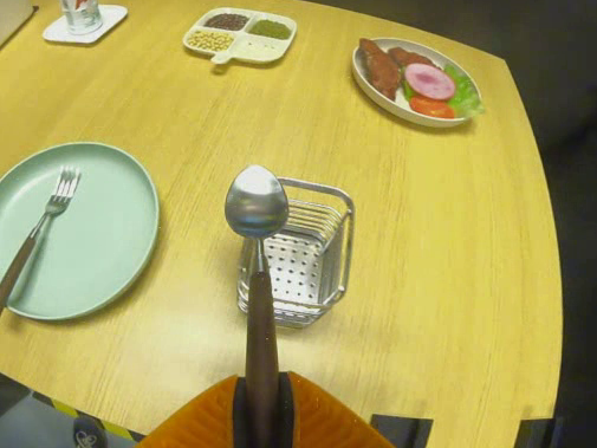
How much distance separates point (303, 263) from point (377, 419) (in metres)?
0.182

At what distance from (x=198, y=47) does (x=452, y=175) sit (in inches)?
15.98

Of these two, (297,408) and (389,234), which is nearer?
(297,408)

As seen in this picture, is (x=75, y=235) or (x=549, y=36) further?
(x=549, y=36)

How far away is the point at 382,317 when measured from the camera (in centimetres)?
35.3

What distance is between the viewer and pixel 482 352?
347 millimetres

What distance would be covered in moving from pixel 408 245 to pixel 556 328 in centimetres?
22.7

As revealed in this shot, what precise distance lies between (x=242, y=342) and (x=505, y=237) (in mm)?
330

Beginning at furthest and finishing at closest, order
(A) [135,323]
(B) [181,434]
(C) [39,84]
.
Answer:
1. (C) [39,84]
2. (A) [135,323]
3. (B) [181,434]

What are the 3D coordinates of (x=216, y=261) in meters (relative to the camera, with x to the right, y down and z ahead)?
(-0.077, 0.041, 0.359)

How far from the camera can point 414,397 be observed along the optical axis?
317 millimetres

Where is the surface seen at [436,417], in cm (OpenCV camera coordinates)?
(13.7, 20.8, 30.8)

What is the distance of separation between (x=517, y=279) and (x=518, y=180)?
16.8cm

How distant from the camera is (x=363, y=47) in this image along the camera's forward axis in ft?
1.667

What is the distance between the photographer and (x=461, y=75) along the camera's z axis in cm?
53.0

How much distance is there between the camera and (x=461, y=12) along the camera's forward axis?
1.883ft

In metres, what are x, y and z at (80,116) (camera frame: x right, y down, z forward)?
(-0.275, -0.161, 0.424)

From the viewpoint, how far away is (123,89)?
0.455 m

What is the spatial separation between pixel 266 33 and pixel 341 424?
600 mm

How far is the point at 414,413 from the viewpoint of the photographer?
1.016 ft

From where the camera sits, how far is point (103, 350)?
11.83 inches

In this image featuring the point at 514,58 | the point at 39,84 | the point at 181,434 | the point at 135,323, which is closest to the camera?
the point at 181,434
